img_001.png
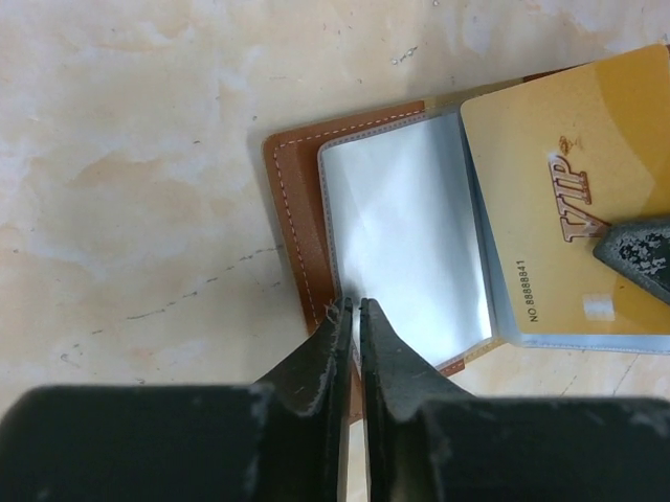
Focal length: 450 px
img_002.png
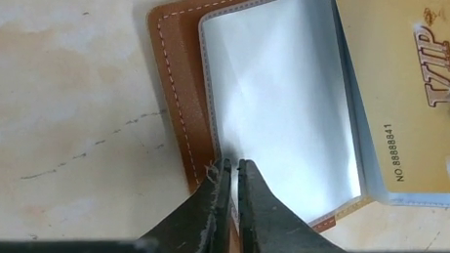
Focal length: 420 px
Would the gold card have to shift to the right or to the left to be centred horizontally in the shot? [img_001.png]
left
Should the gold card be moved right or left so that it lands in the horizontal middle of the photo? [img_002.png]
left
